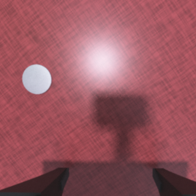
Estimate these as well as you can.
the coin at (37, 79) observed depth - 0.125 m
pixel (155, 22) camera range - 0.115 m
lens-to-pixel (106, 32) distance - 0.119 m
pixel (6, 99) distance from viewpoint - 0.131 m
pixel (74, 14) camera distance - 0.120 m
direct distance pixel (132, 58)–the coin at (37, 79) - 0.079 m
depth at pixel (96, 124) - 0.126 m
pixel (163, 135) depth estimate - 0.123 m
